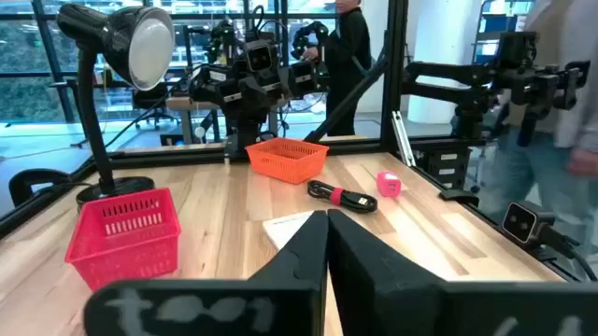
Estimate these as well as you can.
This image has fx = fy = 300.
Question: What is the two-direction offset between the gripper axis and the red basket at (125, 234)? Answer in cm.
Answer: left: 26.9 cm / down: 18.3 cm

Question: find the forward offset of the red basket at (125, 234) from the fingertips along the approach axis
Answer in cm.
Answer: 28.5 cm

